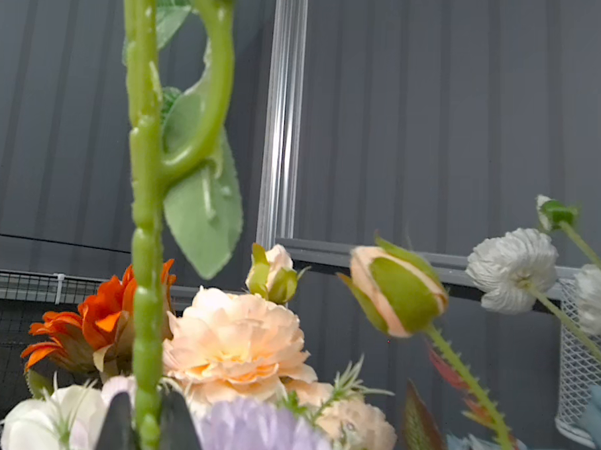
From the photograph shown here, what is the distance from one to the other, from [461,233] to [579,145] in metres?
0.138

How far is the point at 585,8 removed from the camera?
0.552 metres

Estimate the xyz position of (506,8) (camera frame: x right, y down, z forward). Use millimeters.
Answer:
(229, -241, 600)

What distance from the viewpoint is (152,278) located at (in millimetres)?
83

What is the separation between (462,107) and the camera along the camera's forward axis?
627 mm

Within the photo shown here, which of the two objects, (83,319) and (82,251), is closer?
(83,319)

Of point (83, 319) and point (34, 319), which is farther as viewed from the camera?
point (34, 319)

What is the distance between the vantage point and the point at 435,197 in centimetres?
64.4

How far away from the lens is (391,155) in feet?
2.262

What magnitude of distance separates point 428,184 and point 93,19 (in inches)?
19.82

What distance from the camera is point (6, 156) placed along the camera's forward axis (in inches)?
19.48

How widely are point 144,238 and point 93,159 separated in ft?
1.857

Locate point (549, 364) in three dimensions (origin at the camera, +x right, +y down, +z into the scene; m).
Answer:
(0.225, 0.121, 0.558)

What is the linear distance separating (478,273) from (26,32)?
567 millimetres

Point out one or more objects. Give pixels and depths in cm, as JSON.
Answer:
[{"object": "green stem", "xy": [142, 135], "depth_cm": 8.1}]

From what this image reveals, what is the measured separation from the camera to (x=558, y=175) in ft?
1.839

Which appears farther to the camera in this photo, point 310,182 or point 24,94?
point 310,182

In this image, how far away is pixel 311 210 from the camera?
78.4 cm
